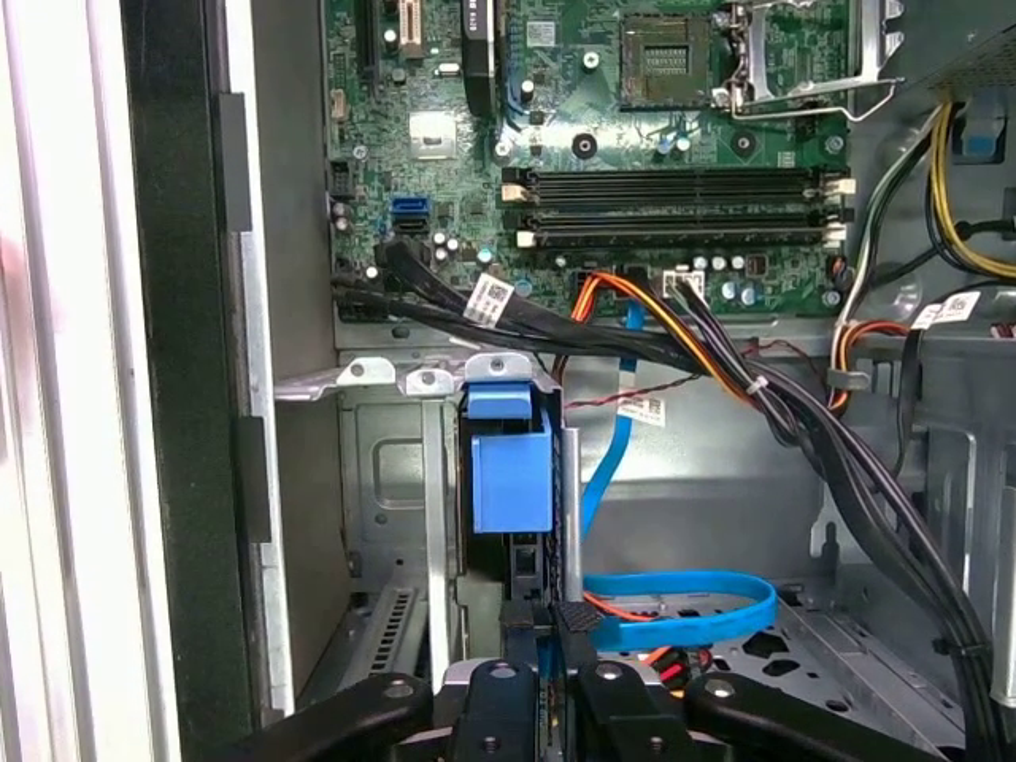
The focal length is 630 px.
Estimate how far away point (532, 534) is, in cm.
17.3
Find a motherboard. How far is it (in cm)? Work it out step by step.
Location: (551, 142)
Edge pixels: (329, 158), (846, 158)
Size in pixels = 846 - 329 = 517 px
Actual size ~ 24.5 cm
Depth = focal length * actual size / size in pixels = 630 * 24.5 / 517 = 29.9 cm
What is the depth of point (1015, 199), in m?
0.309
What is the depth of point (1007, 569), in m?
0.168
